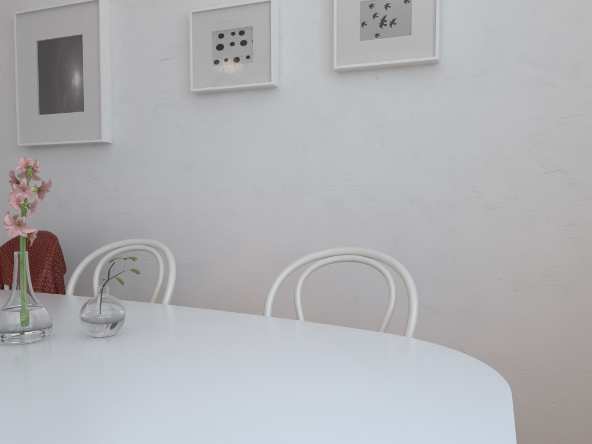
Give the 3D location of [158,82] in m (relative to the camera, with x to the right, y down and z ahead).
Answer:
(-0.50, -0.54, 1.86)

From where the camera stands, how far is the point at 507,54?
1437mm

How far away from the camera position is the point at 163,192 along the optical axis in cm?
187

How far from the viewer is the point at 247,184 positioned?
1.75m

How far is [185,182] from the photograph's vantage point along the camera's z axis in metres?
1.84

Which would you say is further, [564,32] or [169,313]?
[564,32]

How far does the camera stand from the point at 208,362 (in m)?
0.84

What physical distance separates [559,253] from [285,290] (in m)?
0.83

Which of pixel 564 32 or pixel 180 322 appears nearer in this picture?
pixel 180 322

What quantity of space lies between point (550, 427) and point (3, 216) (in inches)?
85.5

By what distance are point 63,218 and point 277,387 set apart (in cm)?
162

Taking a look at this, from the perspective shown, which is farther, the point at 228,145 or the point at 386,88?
the point at 228,145

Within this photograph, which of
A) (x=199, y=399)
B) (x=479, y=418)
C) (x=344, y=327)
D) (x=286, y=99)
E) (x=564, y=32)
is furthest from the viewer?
(x=286, y=99)

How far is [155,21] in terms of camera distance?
6.06 feet

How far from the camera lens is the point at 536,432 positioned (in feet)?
4.80

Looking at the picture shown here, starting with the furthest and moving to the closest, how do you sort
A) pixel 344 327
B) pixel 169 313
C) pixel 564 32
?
1. pixel 564 32
2. pixel 169 313
3. pixel 344 327

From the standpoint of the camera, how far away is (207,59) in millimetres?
1730

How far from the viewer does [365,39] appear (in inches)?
60.4

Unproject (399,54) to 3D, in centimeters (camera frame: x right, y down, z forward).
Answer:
(30, -52, 150)

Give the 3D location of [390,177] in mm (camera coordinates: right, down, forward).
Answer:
(290, -165, 1573)

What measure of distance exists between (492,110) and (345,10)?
0.53m

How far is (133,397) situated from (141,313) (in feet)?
1.76

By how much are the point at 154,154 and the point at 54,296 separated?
671 mm
